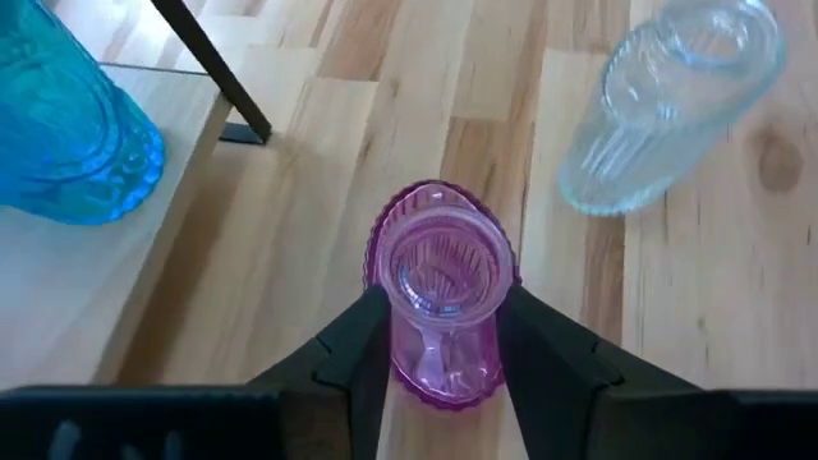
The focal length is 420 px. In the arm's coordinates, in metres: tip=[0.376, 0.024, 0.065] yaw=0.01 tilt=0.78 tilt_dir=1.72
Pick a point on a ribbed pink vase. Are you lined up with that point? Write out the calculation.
Ribbed pink vase: at (441, 266)
Where the gripper would land if lowered straight down: (450, 305)
Offset right in the image ≈ -0.001 m
Offset up in the image ≈ 0.008 m
Image right, in the arm's axes = (cos(yaw), sin(yaw)) = (cos(0.01), sin(0.01)) = (1.000, 0.010)
Image up, in the arm's axes = (-sin(yaw), cos(yaw)) = (-0.010, 1.000)
Move = offset right × image right + offset up × image up = -0.001 × (1.000, 0.010) + 0.008 × (-0.010, 1.000) = (-0.001, 0.008) m
New position = tip + move = (0.376, 0.024) + (-0.001, 0.008) = (0.375, 0.032) m
Distance to move = √((-0.001)² + 0.008²) = 0.008 m
Lined up (within 0.02 m)? 0.008 < 0.02, so yes
